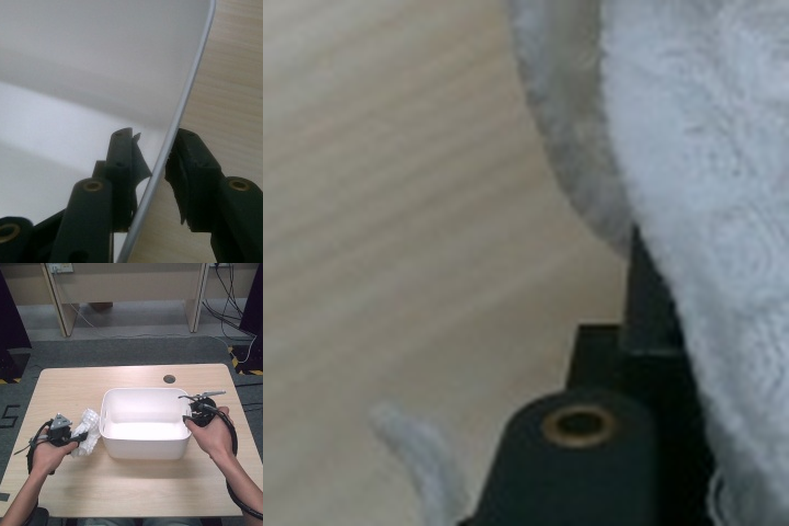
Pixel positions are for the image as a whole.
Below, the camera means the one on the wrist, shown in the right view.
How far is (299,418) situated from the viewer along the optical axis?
0.19 meters

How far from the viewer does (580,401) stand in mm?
78

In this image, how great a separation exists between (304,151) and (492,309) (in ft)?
0.20

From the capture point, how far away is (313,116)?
228mm

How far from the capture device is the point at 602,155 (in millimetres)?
105

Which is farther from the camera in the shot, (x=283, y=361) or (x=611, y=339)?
(x=283, y=361)

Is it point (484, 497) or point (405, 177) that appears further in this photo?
point (405, 177)

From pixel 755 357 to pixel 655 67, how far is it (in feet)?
0.10

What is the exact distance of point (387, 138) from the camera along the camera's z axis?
0.731 ft

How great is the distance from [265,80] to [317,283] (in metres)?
0.06

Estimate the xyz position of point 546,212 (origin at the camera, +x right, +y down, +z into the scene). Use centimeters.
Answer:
(0.5, -1.1, 20.9)

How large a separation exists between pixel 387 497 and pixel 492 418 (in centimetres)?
2.3

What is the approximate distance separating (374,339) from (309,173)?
1.76 inches

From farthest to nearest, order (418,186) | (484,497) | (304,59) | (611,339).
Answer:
1. (304,59)
2. (418,186)
3. (611,339)
4. (484,497)

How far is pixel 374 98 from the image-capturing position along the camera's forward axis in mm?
229

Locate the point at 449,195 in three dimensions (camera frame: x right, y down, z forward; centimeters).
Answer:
(-1.6, -1.5, 21.4)

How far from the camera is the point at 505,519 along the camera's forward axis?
65 millimetres

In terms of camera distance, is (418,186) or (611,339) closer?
(611,339)

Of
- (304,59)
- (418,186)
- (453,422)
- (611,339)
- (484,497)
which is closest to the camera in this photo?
(484,497)

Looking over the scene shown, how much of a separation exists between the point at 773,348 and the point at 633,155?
0.02m

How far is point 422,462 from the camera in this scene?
0.18 meters

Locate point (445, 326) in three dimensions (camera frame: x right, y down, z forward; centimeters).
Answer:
(-1.5, 1.3, 19.9)

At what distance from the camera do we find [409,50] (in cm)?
23.5
